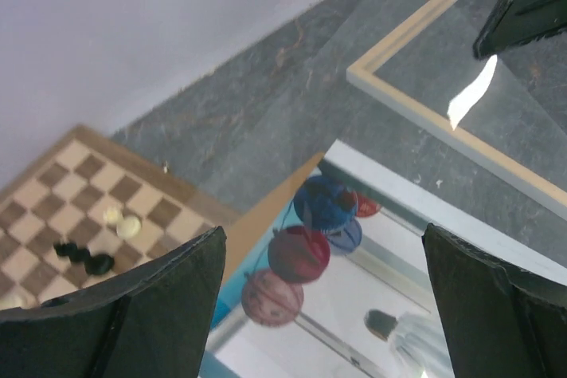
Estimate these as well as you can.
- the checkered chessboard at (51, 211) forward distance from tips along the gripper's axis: 0.147 m
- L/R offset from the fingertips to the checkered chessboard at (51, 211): left 0.309 m
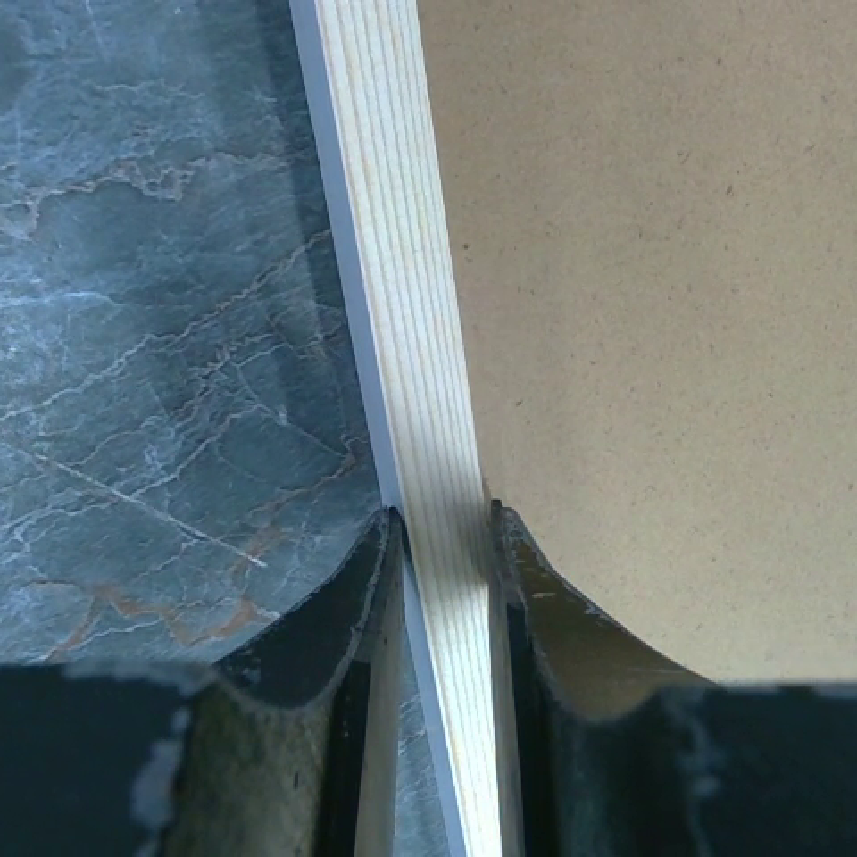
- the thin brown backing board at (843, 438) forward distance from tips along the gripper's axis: 0.030 m
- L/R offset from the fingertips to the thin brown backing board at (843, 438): right 0.090 m
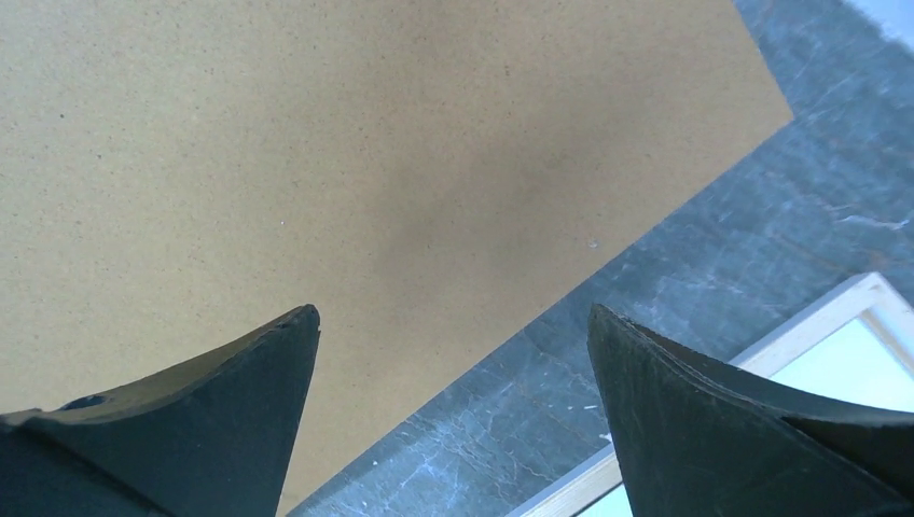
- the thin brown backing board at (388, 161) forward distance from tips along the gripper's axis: 0.045 m
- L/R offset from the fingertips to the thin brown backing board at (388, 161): left 0.021 m
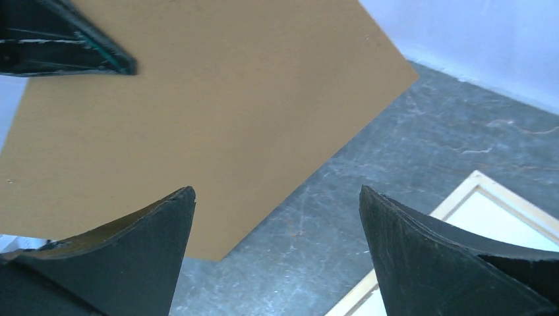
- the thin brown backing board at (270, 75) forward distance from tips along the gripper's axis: 0.149 m
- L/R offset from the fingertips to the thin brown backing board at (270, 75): left 0.006 m
